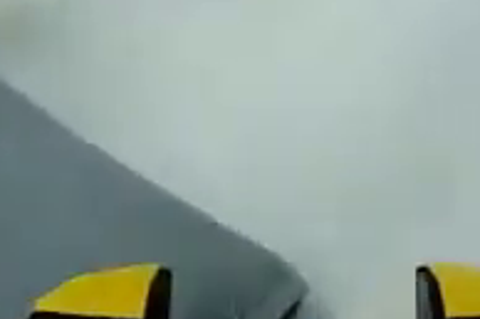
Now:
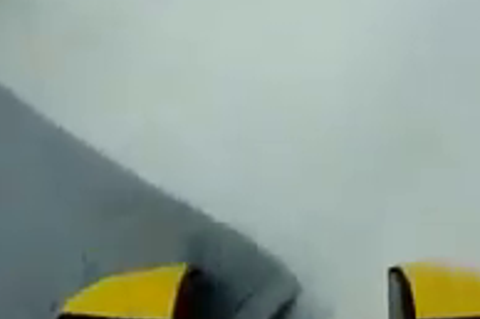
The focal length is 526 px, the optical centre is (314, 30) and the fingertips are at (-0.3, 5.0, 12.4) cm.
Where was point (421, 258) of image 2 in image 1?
[440, 260]
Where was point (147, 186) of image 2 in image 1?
[174, 200]
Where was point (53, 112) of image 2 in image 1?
[84, 131]
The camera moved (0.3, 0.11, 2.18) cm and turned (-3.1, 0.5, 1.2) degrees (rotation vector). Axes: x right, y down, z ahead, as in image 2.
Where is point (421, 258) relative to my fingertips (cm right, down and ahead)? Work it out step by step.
Match in image 1: (440, 260)
Lens distortion: too large to triangulate
Depth by eye ≈ 14.5 cm
Right of the camera ≈ 3.2 cm
Down from the camera ≈ 6.8 cm
From the fingertips = (right, down, depth) - fingertips = (3.2, 6.8, 14.5) - (-0.3, 5.0, 12.4) = (3.5, 1.8, 2.1) cm
Between the fingers? no
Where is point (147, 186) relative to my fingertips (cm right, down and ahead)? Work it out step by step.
Match in image 1: (174, 200)
Lens distortion: too large to triangulate
Depth by eye ≈ 15.7 cm
Right of the camera ≈ -5.3 cm
Down from the camera ≈ 5.0 cm
From the fingertips = (right, down, depth) - fingertips = (-5.3, 5.0, 15.7) - (-0.3, 5.0, 12.4) = (-5.0, 0.0, 3.3) cm
Between the fingers? no
